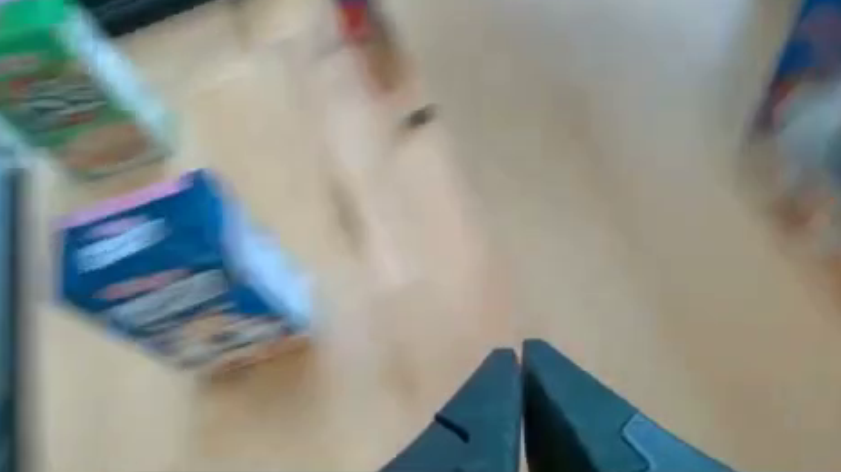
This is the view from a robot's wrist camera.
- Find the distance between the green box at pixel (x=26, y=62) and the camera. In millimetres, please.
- 344 millimetres
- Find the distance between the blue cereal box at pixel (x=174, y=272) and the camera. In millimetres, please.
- 251 millimetres
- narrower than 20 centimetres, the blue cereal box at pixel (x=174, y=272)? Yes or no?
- yes
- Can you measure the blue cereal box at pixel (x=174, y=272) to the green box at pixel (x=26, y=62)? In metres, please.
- 0.206 metres
